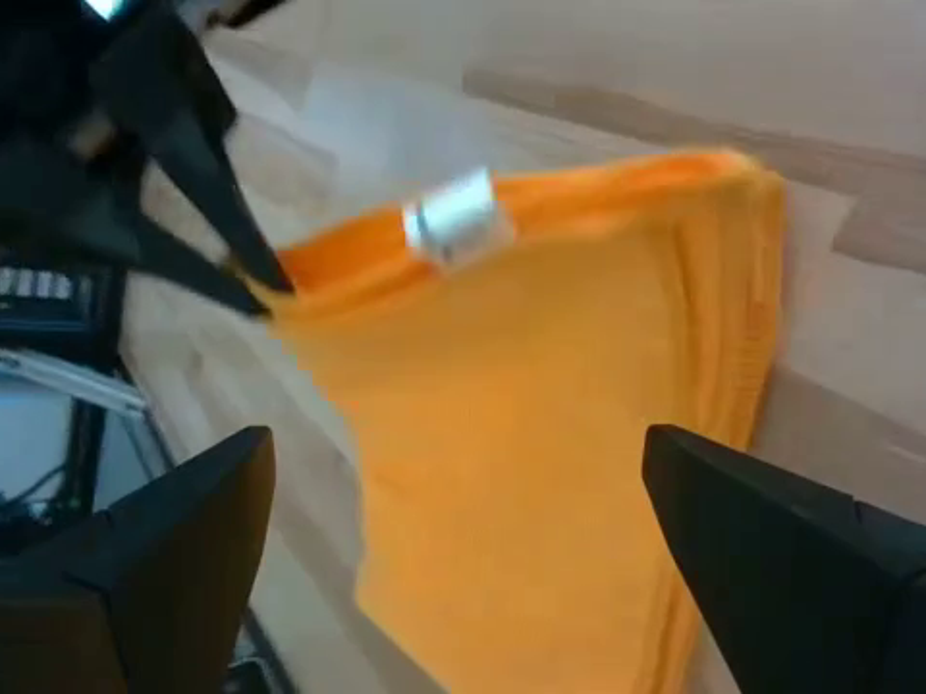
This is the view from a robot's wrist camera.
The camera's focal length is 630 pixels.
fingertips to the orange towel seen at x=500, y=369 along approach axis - 11 centimeters.
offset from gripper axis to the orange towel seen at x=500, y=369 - Right by 2 centimeters / down by 3 centimeters.
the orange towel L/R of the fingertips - Right.
